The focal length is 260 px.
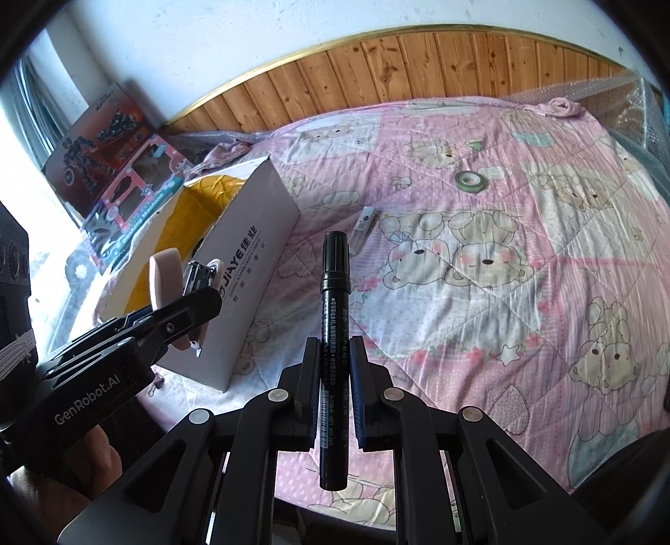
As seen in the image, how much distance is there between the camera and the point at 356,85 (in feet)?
1.81

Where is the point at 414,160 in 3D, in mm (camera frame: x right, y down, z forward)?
(149, -211, 415)

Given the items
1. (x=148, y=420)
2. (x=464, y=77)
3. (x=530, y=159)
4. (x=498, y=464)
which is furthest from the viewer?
(x=464, y=77)

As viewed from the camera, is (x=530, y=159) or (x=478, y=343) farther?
(x=530, y=159)

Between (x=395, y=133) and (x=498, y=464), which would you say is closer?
(x=498, y=464)

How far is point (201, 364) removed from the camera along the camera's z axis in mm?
251

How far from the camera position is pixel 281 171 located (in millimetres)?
553

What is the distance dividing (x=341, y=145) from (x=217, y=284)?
1.629 ft

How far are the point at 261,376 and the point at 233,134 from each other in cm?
79.4

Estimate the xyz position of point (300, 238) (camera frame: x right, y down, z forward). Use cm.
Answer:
(-4.9, -6.0, 39.4)

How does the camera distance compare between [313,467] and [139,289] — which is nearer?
[313,467]

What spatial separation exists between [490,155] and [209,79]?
32.10 inches

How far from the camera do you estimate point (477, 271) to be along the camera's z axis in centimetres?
26.5

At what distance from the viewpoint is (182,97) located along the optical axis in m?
0.63

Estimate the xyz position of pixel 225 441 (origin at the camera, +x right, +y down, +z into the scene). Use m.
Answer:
(-0.033, 0.050, 0.063)

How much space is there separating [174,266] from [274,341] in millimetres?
197

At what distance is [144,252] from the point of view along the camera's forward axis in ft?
1.21

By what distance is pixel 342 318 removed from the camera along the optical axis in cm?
12.3

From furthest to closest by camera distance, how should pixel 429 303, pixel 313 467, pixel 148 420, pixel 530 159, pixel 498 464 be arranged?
pixel 530 159 > pixel 148 420 > pixel 429 303 > pixel 313 467 > pixel 498 464

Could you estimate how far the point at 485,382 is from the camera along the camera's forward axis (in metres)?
0.20

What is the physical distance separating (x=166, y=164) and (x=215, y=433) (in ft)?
3.01

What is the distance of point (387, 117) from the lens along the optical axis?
0.56m

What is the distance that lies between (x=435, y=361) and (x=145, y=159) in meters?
1.03
